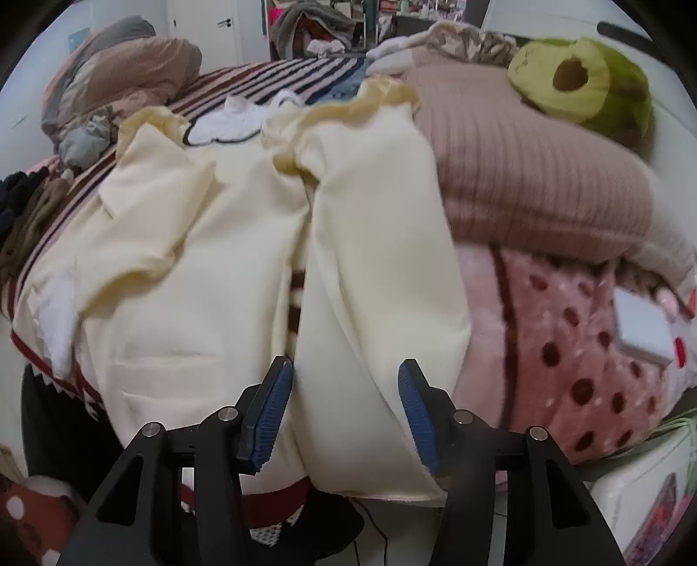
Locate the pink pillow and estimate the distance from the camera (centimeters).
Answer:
[522, 173], 14.9 centimeters

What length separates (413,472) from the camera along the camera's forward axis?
106 mm

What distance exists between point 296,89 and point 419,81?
0.302m

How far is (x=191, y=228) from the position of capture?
0.660ft

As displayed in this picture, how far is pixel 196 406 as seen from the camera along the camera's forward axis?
0.406 feet

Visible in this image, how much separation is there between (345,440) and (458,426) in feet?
0.206

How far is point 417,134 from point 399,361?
0.560 feet

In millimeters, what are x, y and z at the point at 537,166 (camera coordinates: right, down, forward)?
(145, -96, 143)

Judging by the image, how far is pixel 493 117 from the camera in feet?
0.532

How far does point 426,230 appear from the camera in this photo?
0.152 metres

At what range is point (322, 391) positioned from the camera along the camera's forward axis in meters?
0.122

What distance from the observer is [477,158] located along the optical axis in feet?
0.519

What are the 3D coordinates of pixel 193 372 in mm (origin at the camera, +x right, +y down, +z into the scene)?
(-87, 44, 135)

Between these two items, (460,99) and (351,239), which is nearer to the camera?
(351,239)

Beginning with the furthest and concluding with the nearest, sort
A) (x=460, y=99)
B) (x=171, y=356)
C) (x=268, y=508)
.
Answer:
(x=460, y=99), (x=171, y=356), (x=268, y=508)

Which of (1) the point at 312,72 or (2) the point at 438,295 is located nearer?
(2) the point at 438,295

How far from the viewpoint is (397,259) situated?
15.1 cm

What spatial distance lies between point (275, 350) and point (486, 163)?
18.9 cm
